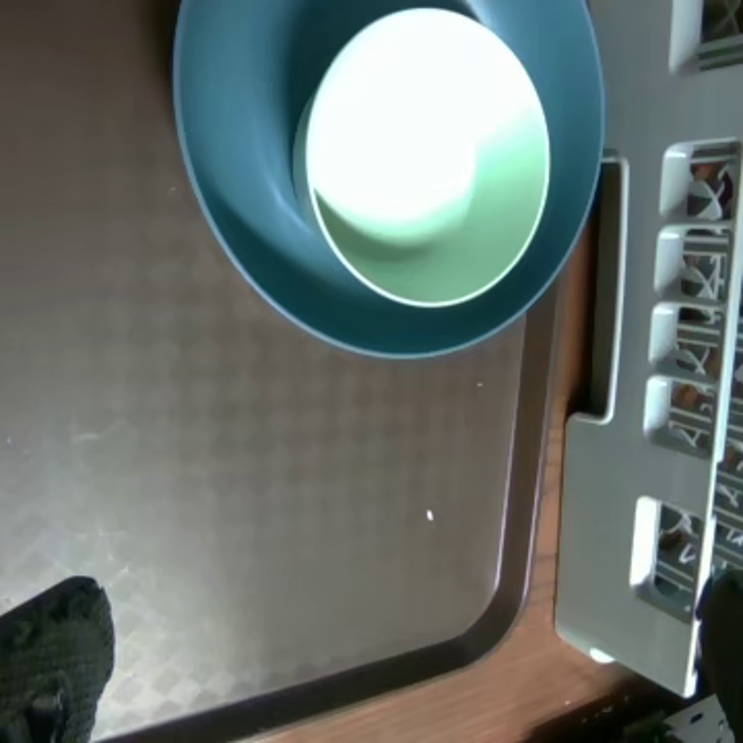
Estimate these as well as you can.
Q: how far the dark blue plate at (x=256, y=44) from gripper fingers
Use centimeters.
A: approximately 25.5 centimetres
Q: Please say if the brown serving tray at (x=279, y=481) is on the left or right of the tool.
A: left
Q: how far till the fingertips are even with the brown serving tray at (x=279, y=481)
Use centimeters.
A: approximately 20.0 centimetres
